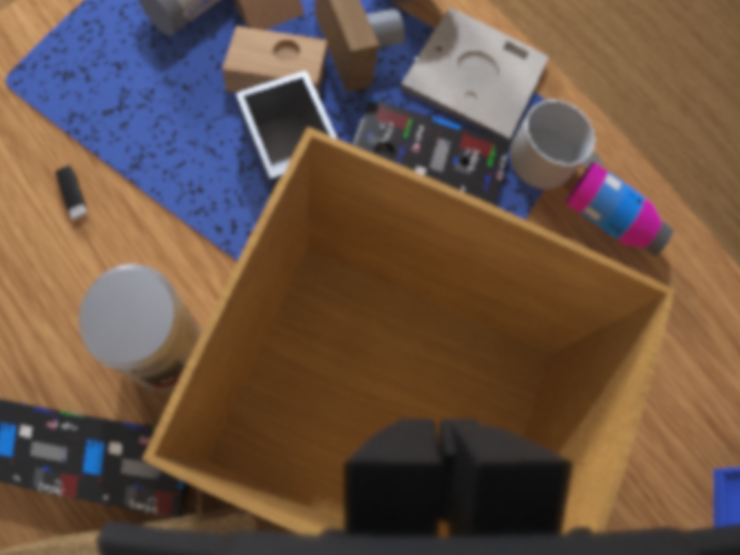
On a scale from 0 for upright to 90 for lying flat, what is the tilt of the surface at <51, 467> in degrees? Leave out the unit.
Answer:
90
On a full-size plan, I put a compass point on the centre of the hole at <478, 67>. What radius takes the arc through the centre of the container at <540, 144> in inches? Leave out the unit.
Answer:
4.0
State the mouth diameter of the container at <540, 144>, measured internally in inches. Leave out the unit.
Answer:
2.3
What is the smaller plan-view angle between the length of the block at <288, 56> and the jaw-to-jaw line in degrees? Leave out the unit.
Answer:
7
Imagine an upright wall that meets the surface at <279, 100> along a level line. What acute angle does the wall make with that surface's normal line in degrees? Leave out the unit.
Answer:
90
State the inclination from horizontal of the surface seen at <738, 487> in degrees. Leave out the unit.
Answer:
0
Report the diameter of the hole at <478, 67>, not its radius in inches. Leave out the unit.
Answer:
1.6
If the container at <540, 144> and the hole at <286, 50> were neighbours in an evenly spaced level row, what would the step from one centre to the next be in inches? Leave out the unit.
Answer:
9.5
